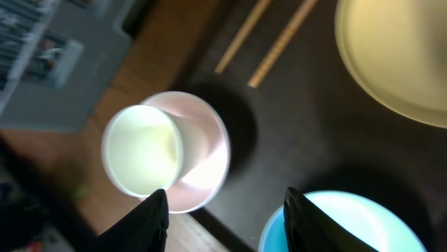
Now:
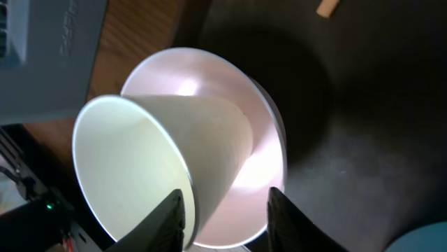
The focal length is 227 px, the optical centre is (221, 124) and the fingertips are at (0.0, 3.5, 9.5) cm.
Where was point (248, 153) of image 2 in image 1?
[203, 158]
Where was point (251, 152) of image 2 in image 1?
[205, 157]
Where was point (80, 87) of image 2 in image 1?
[84, 110]
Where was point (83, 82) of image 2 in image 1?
[87, 107]
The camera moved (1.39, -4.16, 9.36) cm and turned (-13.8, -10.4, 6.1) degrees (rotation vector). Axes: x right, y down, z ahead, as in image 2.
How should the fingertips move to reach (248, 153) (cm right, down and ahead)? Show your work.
Same point in image 1: (203, 158)
Lens distortion: small
Without the rotation = (203, 158) rotated by (13.8, 10.4, -6.1) degrees = (245, 102)
Shift in y = 102 - 153 = -51 px
Pixels from centre = 102 - 124 = -22 px
Depth = (focal length * move down - pixels from centre * move ahead) / shift = (227 * (-4.16) - (-22) * 9.36) / (-51) = (-944.32 - (-205.92)) / (-51) = -738.4 / (-51) = 14.5 cm
Right of the camera = (x - centre x) * depth / focal length = (248 - 221) * 14.5 / 227 = 1.7 cm
Down from the camera = (y - centre y) * depth / focal length = (153 - 124) * 14.5 / 227 = 1.9 cm
From the fingertips = (right, down, depth) - fingertips = (1.7, 1.9, 14.5) - (0.0, 3.5, 9.5) = (1.7, -1.6, 5.0) cm
If I closed now, would that point be between the fingertips? no
